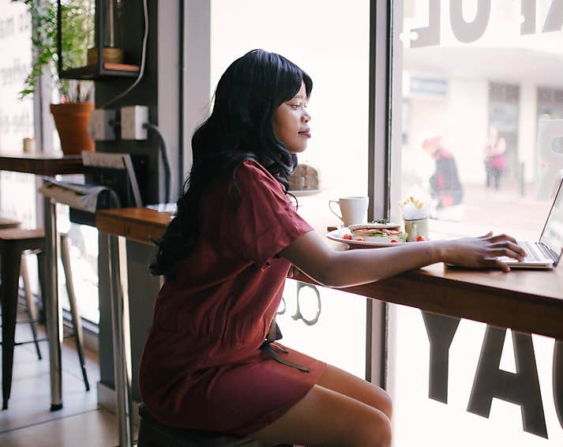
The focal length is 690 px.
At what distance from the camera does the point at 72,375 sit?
3462mm

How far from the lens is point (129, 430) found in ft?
7.61

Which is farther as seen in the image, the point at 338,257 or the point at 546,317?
the point at 338,257

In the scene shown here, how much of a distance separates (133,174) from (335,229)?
1.11 metres

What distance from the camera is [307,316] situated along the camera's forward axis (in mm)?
2561

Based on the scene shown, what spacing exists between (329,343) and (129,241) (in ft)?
3.17

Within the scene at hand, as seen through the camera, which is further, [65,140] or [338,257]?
[65,140]

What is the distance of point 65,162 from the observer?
2786 millimetres

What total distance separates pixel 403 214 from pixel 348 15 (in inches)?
35.2

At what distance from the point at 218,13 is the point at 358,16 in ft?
2.59

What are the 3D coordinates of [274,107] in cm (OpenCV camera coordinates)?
(-1, -25, 148)

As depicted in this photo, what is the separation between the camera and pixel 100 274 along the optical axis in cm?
298

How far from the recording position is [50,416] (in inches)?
116

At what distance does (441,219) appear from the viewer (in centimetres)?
203

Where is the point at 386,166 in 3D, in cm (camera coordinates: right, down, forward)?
(33, -18, 215)

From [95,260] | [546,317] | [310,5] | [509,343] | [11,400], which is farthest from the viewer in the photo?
[95,260]

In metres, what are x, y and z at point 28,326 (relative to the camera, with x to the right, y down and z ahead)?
(-1.57, 0.64, 4.34)

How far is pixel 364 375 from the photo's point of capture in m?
2.30

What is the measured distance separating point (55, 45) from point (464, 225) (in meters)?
2.34

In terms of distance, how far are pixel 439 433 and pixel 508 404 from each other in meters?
0.28

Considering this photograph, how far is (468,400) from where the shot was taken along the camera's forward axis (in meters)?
2.00

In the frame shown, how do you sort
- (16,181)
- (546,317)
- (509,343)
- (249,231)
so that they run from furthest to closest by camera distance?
(16,181)
(509,343)
(249,231)
(546,317)

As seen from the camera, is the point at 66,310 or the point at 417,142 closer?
the point at 417,142
